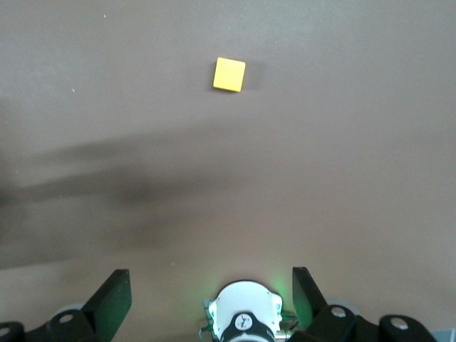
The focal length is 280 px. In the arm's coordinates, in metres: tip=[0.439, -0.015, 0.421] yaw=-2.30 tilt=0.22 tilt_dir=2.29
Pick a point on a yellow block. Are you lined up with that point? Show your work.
Yellow block: at (229, 78)
Spot straight below the gripper: (227, 132)
Error right in the picture ≈ 0.004 m
Error up in the picture ≈ 0.107 m
Picture right, in the arm's axes = (cos(yaw), sin(yaw)) = (cos(-2.30), sin(-2.30)) = (-0.666, -0.746)
Picture up, in the arm's axes = (-sin(yaw), cos(yaw)) = (0.746, -0.666)
Move = error right * picture right + error up * picture up = 0.004 * (-0.666, -0.746) + 0.107 * (0.746, -0.666) = (0.077, -0.074) m
Goal = tip + move = (0.439, -0.015) + (0.077, -0.074) = (0.516, -0.089) m
Distance to move = sqrt(0.077^2 + (-0.074)^2) = 0.107 m
Lined up (within 0.02 m)? 0.107 >= 0.02, so no
